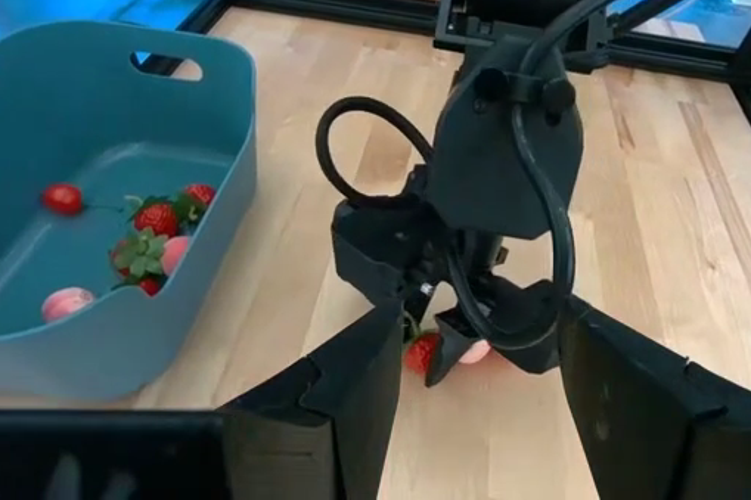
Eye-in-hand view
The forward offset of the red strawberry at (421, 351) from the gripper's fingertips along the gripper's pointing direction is 18.7 centimeters.
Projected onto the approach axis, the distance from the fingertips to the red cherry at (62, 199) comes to 27.6 centimeters.
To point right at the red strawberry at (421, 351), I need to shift 2.3 centimeters to the left and 13.0 centimeters down.
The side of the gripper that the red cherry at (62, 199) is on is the left.
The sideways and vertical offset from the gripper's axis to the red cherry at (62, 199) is 31.8 centimeters to the left and 4.6 centimeters down.
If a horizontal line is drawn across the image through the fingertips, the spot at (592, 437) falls below it.
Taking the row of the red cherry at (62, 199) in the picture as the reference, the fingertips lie below it.
